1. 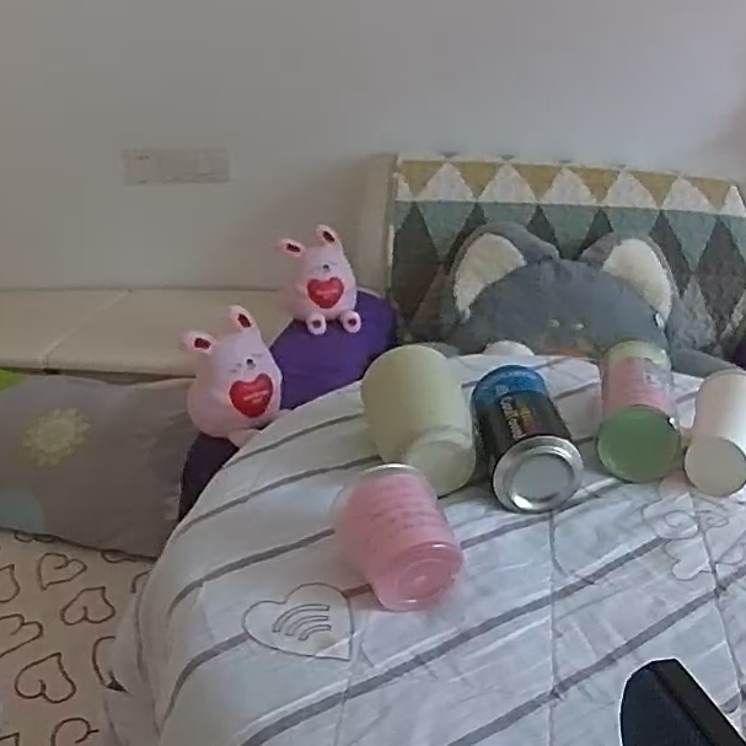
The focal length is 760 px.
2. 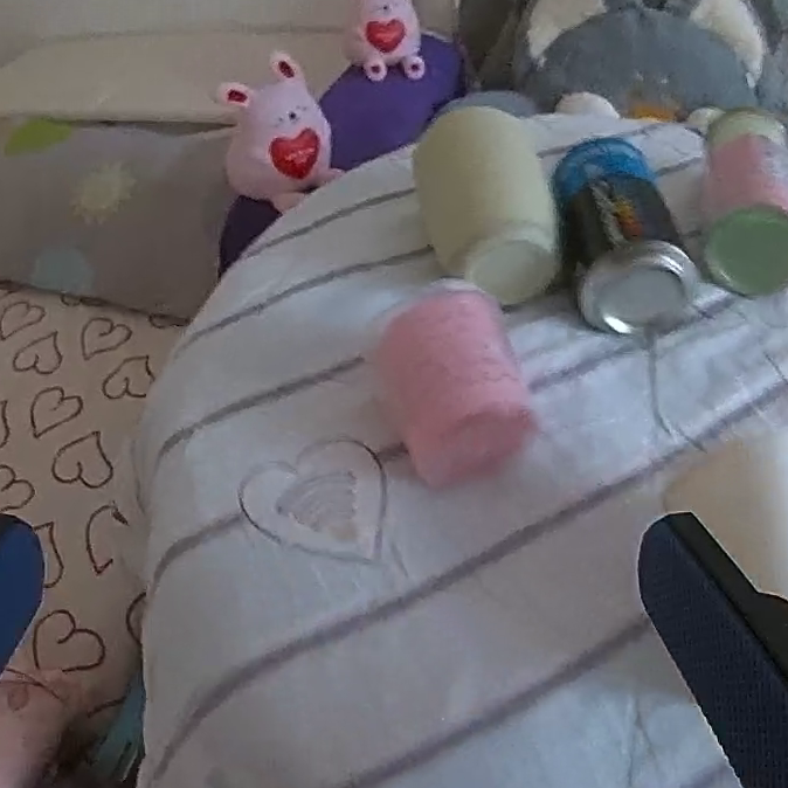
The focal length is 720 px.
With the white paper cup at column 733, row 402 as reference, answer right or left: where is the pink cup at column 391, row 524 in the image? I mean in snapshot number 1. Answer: left
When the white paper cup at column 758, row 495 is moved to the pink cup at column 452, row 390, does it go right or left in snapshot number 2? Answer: left
